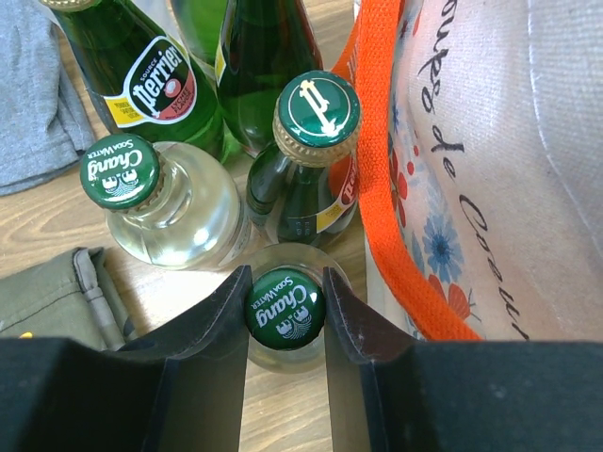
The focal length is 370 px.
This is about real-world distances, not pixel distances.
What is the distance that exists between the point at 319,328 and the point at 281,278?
0.030 m

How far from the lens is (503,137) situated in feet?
0.277

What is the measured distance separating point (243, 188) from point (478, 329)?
0.667 feet

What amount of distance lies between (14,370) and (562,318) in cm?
10.4

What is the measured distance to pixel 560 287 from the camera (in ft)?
0.270

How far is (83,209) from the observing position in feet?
0.945

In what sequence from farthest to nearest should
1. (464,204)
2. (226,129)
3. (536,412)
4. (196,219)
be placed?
(226,129) > (196,219) > (464,204) > (536,412)

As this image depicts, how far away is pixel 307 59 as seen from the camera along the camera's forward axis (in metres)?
0.189

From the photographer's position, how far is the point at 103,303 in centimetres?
25.1

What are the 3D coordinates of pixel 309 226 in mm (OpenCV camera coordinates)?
(3, -2, 188)

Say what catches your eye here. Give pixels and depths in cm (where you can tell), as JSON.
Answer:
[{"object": "Perrier bottle", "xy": [151, 80], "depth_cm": 17.1}, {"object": "bag", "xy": [489, 188], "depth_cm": 9.8}, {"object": "clear Chang soda water bottle", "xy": [285, 311]}]

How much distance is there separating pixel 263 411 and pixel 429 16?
0.149m

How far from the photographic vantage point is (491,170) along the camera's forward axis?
0.094 metres

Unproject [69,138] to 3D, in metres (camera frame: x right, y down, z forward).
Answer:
(-0.179, -0.070, 0.278)

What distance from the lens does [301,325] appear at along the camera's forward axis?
0.089 meters

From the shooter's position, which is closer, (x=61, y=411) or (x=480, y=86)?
(x=61, y=411)

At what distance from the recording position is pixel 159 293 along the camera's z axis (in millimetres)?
284

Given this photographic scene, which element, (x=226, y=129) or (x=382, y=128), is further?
(x=226, y=129)
